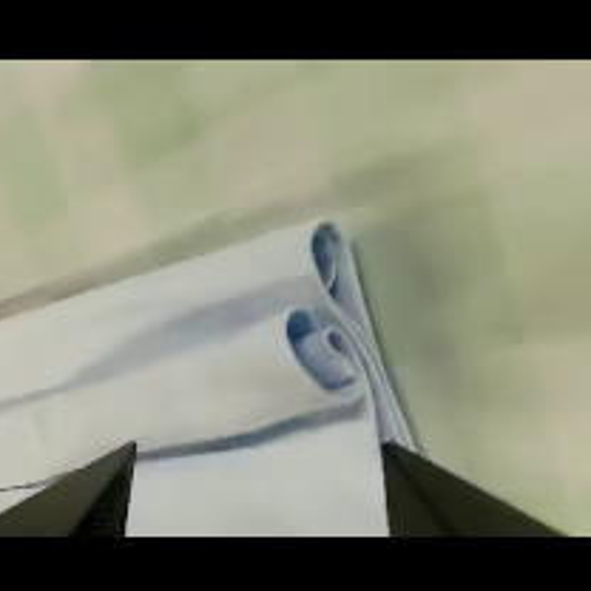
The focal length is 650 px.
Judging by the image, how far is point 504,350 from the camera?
0.564 ft

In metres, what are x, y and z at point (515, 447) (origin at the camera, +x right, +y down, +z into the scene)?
(0.059, 0.041, 0.177)

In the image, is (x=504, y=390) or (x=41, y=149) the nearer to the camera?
(x=504, y=390)

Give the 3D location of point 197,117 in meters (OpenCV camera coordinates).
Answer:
(-0.031, -0.056, 0.209)

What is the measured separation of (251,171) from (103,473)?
0.099 m

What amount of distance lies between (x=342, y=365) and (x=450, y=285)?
4.0cm

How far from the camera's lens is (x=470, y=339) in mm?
177

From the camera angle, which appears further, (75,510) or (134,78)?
(134,78)

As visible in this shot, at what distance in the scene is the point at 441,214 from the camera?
0.171m

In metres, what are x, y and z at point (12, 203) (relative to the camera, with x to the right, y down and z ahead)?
(-0.122, -0.040, 0.276)

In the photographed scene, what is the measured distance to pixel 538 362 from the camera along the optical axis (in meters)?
0.168

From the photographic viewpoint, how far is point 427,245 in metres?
0.176

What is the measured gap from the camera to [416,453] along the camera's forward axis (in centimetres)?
19.6

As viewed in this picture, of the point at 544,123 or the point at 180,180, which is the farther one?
the point at 180,180

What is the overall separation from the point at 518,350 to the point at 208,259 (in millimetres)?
99

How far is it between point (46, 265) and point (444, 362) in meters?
0.176

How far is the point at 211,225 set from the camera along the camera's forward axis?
217 mm

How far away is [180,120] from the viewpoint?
0.213m

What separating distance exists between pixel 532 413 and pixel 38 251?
0.205 metres

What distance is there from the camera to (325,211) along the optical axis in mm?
191
